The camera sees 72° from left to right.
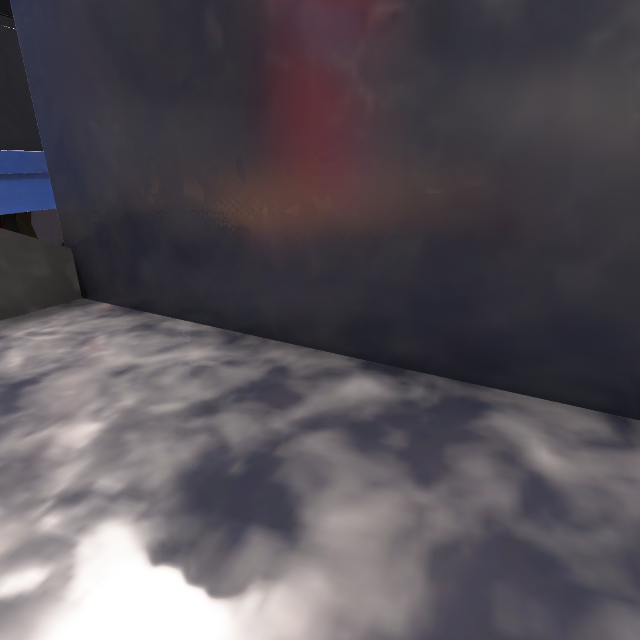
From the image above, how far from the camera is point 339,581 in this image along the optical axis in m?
0.142

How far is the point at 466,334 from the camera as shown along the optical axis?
256mm

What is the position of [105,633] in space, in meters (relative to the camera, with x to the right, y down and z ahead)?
(-0.062, 0.090, 0.128)

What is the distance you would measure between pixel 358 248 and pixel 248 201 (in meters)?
0.090

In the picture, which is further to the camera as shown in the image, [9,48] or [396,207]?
[9,48]

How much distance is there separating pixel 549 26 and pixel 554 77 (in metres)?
0.021

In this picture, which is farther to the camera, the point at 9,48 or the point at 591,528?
the point at 9,48

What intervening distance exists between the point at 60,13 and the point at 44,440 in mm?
339

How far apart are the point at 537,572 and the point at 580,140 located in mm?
179

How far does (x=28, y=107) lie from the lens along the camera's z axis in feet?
7.128

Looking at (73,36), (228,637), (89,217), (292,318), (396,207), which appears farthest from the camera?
(89,217)

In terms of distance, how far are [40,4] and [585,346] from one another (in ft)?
1.556

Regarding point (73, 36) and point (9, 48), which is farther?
point (9, 48)

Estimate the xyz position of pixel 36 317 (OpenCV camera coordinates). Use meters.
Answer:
(-0.261, -0.002, 0.407)

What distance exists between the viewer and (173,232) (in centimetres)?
36.1

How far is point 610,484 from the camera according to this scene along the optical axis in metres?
0.179

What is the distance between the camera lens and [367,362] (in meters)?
0.295

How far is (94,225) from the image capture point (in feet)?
1.361

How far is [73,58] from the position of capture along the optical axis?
1.185 ft

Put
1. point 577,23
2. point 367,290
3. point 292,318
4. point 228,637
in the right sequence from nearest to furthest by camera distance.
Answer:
point 228,637 → point 577,23 → point 367,290 → point 292,318

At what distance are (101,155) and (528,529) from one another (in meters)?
0.404

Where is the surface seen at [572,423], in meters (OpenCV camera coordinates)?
(0.126, 0.052, 0.221)

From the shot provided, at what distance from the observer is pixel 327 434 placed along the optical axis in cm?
21.8
